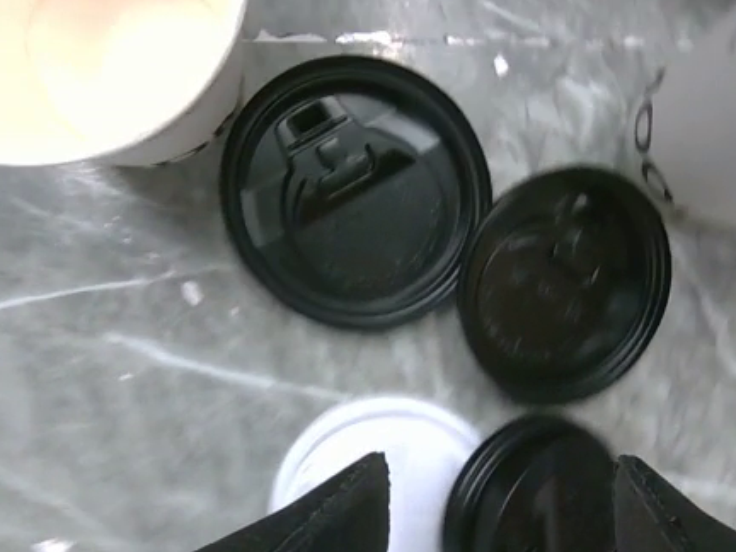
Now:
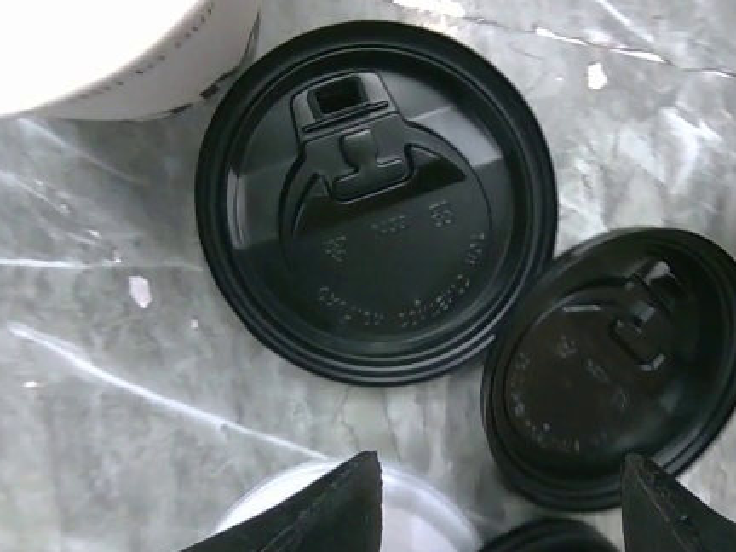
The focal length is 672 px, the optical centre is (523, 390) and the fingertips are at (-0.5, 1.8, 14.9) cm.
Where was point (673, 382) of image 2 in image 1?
[615, 291]
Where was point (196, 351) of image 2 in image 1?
[240, 332]
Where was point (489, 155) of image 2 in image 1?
[430, 141]
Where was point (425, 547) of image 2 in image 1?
[439, 452]
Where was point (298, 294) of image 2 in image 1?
[308, 272]
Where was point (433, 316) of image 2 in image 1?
[413, 271]
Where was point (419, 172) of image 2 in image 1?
[380, 163]
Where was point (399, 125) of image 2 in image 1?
[358, 130]
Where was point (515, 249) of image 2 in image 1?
[465, 209]
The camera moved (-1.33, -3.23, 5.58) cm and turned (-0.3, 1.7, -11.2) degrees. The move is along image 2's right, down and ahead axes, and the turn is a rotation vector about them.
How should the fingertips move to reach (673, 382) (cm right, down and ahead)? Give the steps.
Match in image 1: (615, 291)
Lens distortion: small
Corrected for the turn = (615, 291) rotated by (0.3, -1.7, 11.2) degrees = (613, 306)
Parallax in y = 306 - 382 = -76 px
Pixels from centre = 306 - 390 = -84 px
Depth = (focal length * move down - pixels from centre * move ahead) / parallax = (672 * (-3.23) - (-84) * 5.58) / (-76) = (-2170.56 - (-468.72)) / (-76) = -1701.84 / (-76) = 22.4 cm
Right of the camera = (x - centre x) * depth / focal length = (673 - 523) * 22.4 / 672 = 5.0 cm
Down from the camera = (y - centre y) * depth / focal length = (382 - 390) * 22.4 / 672 = -0.3 cm
From the fingertips = (right, down, depth) - fingertips = (5.0, -0.3, 22.4) - (-0.5, 1.8, 14.9) = (5.5, -2.1, 7.5) cm
Would the fingertips close on that exact spot? no
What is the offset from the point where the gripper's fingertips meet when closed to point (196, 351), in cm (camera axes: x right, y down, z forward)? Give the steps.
Match in image 1: (240, 332)
Lens distortion: small
Corrected for the turn = (240, 332) rotated by (0.3, -1.7, 11.2) degrees = (233, 271)
Parallax in y = 271 - 351 = -80 px
Pixels from centre = 271 - 390 = -119 px
Depth = (focal length * move down - pixels from centre * move ahead) / parallax = (672 * (-3.23) - (-119) * 5.58) / (-80) = (-2170.56 - (-664.02)) / (-80) = -1506.54 / (-80) = 18.8 cm
Right of the camera = (x - centre x) * depth / focal length = (196 - 523) * 18.8 / 672 = -9.1 cm
Down from the camera = (y - centre y) * depth / focal length = (351 - 390) * 18.8 / 672 = -1.1 cm
From the fingertips = (right, down, depth) - fingertips = (-9.1, -1.1, 18.8) - (-0.5, 1.8, 14.9) = (-8.6, -2.9, 3.9) cm
Would the fingertips close on that exact spot? no
